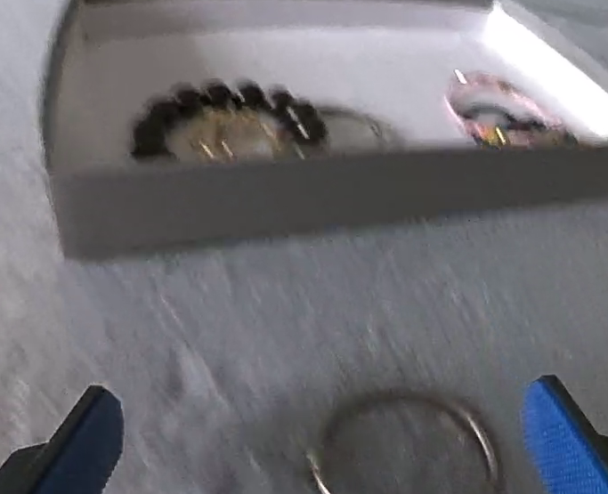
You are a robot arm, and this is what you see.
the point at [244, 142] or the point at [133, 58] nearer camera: point at [244, 142]
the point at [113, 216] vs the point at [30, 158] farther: point at [30, 158]
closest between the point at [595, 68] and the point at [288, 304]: point at [288, 304]
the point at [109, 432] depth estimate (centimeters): 10.0
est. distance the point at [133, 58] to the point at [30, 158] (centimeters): 9.9
